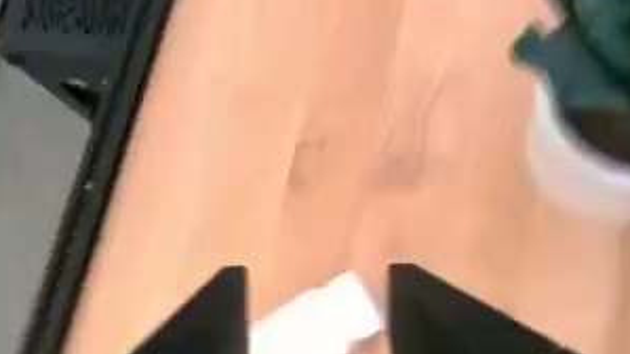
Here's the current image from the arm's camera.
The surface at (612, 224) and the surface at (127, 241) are 28.5cm apart.
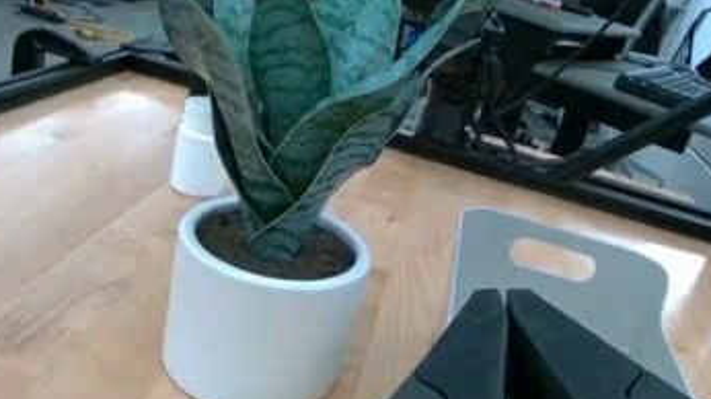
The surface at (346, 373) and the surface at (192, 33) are 20.4cm apart.
